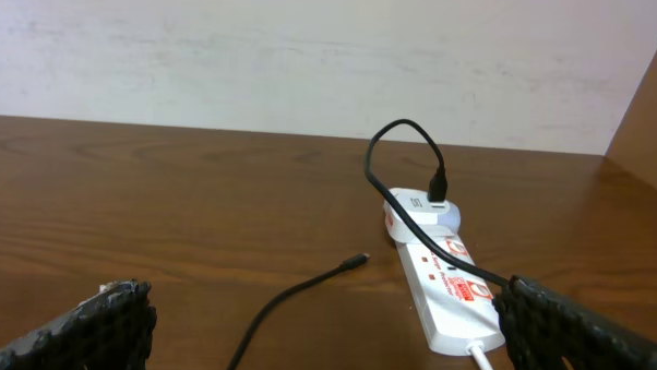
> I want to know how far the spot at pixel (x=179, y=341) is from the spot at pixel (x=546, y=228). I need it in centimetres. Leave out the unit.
41.5
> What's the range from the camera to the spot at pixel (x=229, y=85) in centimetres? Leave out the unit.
56.8
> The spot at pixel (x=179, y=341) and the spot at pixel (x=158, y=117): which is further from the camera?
spot at pixel (x=158, y=117)
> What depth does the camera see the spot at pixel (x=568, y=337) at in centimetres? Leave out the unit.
7.2
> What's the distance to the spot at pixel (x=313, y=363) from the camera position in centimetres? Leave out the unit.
25.9
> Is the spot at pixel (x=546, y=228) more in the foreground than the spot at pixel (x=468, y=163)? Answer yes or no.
Yes
